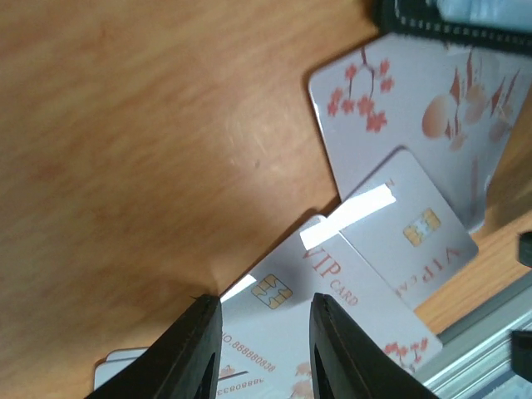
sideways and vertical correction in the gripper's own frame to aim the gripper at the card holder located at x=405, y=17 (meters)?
It's 0.030 m to the right and 0.077 m up.
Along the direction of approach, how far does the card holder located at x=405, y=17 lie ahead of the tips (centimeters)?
Around 0.9 cm forward.
